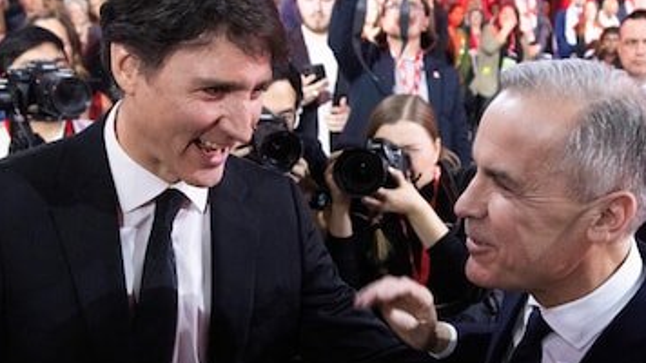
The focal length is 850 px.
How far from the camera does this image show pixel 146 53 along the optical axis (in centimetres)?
127

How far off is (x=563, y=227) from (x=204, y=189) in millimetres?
596

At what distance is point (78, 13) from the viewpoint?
21.9 ft

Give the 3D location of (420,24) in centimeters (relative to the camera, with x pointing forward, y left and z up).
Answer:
(418, -48, 77)

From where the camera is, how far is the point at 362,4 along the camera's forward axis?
13.4 feet

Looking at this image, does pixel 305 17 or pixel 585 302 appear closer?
pixel 585 302

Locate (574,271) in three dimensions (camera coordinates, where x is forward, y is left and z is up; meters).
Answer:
(1.13, -0.35, -0.12)

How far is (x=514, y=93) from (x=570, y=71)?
0.08m

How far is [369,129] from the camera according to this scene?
2.59 m

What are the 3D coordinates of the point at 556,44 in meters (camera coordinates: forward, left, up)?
(10.25, -2.88, 1.69)

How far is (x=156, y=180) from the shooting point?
135cm

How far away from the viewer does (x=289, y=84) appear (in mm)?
2977

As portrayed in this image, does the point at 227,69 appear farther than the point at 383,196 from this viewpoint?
No

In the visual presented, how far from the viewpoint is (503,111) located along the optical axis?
1.11 meters

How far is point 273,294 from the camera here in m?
1.41

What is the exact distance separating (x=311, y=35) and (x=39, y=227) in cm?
331

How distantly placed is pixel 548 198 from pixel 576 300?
0.17 meters

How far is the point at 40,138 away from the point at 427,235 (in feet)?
3.83

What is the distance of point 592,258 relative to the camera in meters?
1.13

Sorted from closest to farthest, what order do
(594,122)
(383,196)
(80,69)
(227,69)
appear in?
(594,122) < (227,69) < (383,196) < (80,69)

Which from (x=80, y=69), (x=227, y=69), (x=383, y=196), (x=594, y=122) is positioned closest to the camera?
(x=594, y=122)

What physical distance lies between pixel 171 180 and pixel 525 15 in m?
8.72

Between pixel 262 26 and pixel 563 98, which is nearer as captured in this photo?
pixel 563 98
